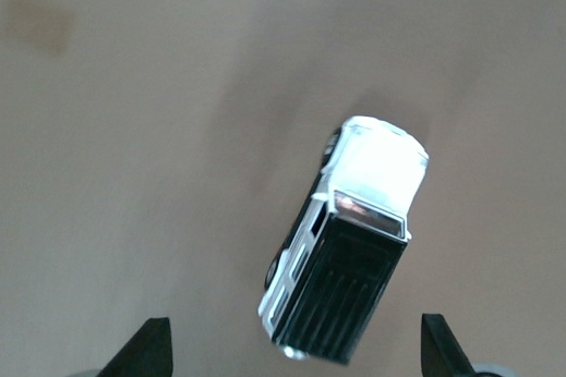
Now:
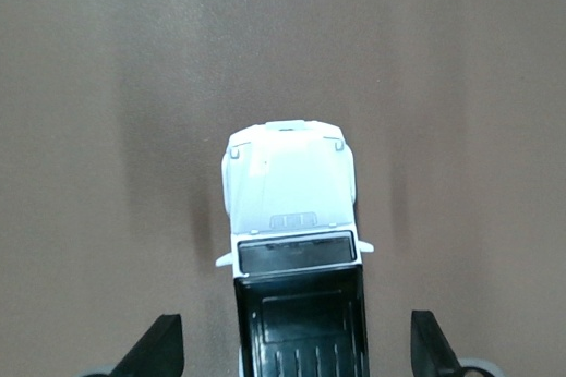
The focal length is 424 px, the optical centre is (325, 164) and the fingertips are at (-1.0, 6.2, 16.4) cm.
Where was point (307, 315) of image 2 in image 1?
[360, 257]
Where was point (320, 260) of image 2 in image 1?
[381, 227]
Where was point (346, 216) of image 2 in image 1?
[404, 208]
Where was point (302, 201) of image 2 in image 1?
[384, 185]
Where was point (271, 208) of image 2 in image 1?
[363, 179]
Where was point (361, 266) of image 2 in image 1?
[405, 244]
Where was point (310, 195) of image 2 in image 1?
[390, 184]
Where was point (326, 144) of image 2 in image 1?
[416, 156]
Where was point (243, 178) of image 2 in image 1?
[356, 150]
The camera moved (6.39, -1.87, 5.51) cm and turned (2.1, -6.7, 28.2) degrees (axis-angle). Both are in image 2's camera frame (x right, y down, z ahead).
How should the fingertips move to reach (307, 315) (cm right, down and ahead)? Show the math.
Same point in image 1: (360, 257)
Lens distortion: small
Corrected for the turn = (360, 257) rotated by (-2.1, 6.7, -28.2) degrees = (454, 234)
Shift in x = 454 - 307 = 147 px
Pixels from centre = 454 - 325 = 129 px
Depth = (focal length * move right - pixels from centre * move ahead) / shift = (424 * 6.39 - 129 * 5.51) / 147 = (2709.36 - 710.79) / 147 = 1998.57 / 147 = 13.6 cm
Right of the camera = (x - centre x) * depth / focal length = (307 - 325) * 13.6 / 424 = -0.6 cm
Down from the camera = (y - centre y) * depth / focal length = (315 - 164) * 13.6 / 424 = 4.8 cm
Offset = (right, down, depth) - fingertips = (-0.6, 4.8, 13.6) - (-1.0, 6.2, 16.4) = (0.4, -1.4, -2.8) cm
Would the fingertips close on that exact spot? maybe
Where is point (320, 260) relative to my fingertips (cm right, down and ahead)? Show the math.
Same point in image 1: (381, 227)
Lens distortion: small
Corrected for the turn = (381, 227) rotated by (-2.1, 6.7, -28.2) degrees = (459, 197)
Shift in x = 459 - 320 = 139 px
Pixels from centre = 459 - 325 = 134 px
Depth = (focal length * move right - pixels from centre * move ahead) / shift = (424 * 6.39 - 134 * 5.51) / 139 = (2709.36 - 738.34) / 139 = 1971.02 / 139 = 14.2 cm
Right of the camera = (x - centre x) * depth / focal length = (320 - 325) * 14.2 / 424 = -0.2 cm
Down from the camera = (y - centre y) * depth / focal length = (260 - 164) * 14.2 / 424 = 3.2 cm
Offset = (right, down, depth) - fingertips = (-0.2, 3.2, 14.2) - (-1.0, 6.2, 16.4) = (0.8, -3.0, -2.2) cm
Would the fingertips close on that exact spot? no
